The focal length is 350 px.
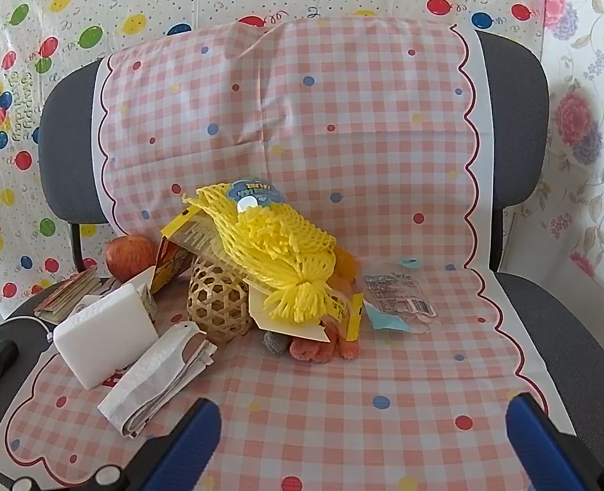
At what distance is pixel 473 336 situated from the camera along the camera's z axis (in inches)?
13.15

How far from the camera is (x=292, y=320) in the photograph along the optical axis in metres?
0.312

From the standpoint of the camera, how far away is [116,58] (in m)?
0.461

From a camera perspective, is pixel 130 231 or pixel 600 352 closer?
pixel 600 352

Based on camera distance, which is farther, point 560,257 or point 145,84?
point 560,257

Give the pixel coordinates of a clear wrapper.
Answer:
(400,298)

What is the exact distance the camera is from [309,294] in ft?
0.985

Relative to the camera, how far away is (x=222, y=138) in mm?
441

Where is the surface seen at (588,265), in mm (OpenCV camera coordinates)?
(535, 15, 509)

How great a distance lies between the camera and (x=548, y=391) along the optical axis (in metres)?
0.246

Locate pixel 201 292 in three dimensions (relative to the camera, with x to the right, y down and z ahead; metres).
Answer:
(-0.097, 0.042, 0.328)

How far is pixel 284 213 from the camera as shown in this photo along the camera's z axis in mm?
327

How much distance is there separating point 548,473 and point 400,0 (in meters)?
0.704

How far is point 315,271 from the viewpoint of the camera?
31.8 cm

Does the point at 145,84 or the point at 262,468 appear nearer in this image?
the point at 262,468

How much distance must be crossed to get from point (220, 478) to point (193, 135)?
0.396m

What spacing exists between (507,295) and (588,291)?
304mm

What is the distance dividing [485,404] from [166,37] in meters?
0.623
